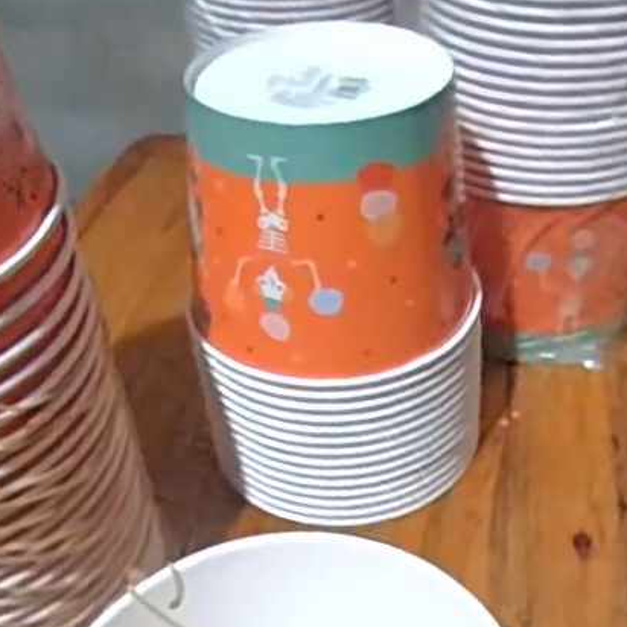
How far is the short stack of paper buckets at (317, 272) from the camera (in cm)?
52.3
